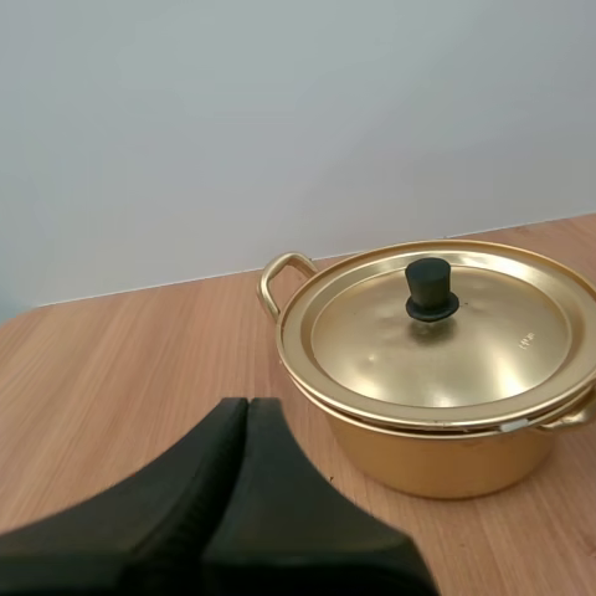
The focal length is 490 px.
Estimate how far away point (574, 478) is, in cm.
23.8
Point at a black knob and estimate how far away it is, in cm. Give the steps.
Location: (431, 303)
Edges: (431, 258), (433, 320)
Size in the image = √((433 − 431)² + (320 − 258)²) = 62 px
Physical size ≈ 3.2 cm
Distance = focal length × physical size ÷ size in the image = 490 × 3.2 ÷ 62 = 25.3 cm
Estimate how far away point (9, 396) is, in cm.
38.2
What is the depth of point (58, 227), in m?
0.48
